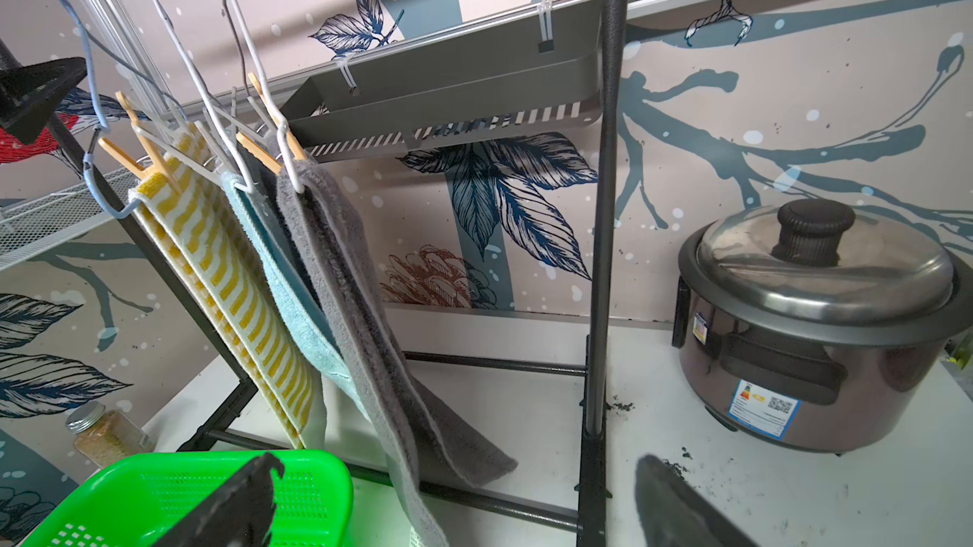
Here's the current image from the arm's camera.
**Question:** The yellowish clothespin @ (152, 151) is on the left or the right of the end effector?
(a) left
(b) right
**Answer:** a

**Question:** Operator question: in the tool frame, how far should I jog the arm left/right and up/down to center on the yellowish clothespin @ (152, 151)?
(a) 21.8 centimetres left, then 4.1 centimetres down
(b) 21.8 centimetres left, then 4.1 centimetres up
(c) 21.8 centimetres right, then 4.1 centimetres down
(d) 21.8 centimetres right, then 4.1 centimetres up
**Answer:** b

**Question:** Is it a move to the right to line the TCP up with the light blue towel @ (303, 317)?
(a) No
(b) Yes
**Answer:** a

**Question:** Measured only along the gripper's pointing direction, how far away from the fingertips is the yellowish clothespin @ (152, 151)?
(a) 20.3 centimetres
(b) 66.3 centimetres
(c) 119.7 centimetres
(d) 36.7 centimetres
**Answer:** a

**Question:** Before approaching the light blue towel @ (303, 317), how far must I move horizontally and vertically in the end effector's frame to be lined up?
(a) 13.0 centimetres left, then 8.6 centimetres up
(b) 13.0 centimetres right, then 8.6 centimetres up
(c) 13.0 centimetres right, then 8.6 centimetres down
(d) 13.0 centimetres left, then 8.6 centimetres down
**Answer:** d

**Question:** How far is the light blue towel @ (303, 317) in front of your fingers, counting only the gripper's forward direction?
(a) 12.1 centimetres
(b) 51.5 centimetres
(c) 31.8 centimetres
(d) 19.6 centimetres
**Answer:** d

